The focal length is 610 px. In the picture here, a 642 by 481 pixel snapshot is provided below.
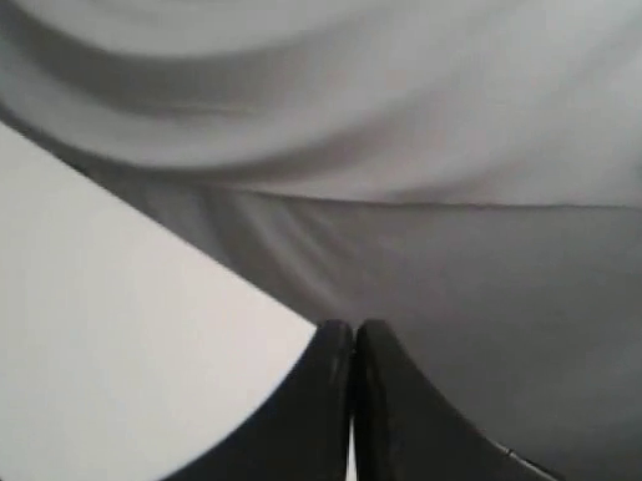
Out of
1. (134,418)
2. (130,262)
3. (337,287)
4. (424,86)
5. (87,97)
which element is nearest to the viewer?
(134,418)

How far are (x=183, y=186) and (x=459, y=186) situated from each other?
75.0cm

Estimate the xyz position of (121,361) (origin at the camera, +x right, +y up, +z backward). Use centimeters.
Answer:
(-22.7, -13.9, -72.1)

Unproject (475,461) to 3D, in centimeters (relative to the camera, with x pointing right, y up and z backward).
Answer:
(1.7, -2.4, -6.8)

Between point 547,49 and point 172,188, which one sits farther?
point 172,188

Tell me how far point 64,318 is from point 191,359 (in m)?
0.161

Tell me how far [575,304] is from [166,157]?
1019mm

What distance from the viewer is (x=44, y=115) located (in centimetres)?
170.7

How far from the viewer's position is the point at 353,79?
122.6 cm

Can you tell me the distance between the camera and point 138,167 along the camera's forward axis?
1617mm

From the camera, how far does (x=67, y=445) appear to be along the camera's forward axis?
0.619 m

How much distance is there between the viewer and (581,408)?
1277mm

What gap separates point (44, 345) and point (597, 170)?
2.966ft

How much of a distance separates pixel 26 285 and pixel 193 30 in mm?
791

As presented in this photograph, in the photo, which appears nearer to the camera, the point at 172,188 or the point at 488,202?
the point at 488,202

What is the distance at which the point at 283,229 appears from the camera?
1.503 m

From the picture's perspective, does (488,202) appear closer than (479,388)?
Yes

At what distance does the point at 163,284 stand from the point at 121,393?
0.196 metres

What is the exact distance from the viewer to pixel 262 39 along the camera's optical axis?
1.294 metres

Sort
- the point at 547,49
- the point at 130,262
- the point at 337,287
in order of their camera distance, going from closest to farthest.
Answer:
1. the point at 130,262
2. the point at 547,49
3. the point at 337,287

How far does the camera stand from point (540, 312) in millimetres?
1237

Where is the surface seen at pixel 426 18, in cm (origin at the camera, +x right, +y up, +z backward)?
(19.2, 40.3, -109.9)

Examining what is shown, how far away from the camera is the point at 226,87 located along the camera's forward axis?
55.09 inches
